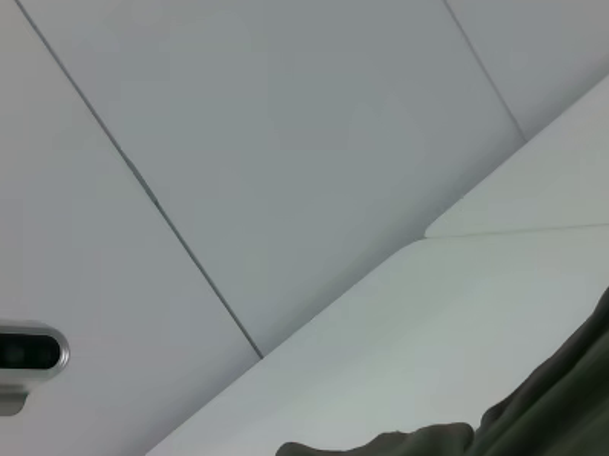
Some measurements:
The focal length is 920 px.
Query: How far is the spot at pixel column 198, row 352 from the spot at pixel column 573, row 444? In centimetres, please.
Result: 51.5cm.
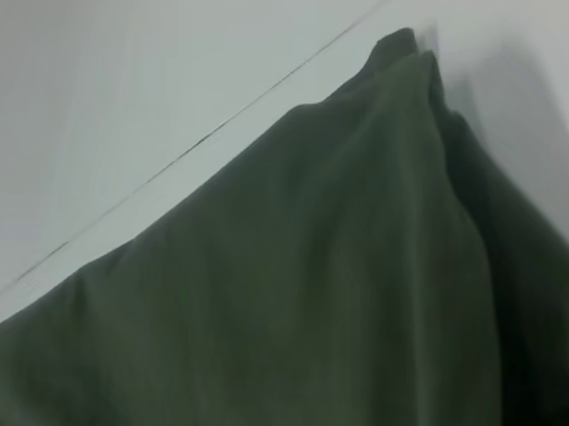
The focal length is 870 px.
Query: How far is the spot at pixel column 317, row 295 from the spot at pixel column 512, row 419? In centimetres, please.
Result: 8.2cm.
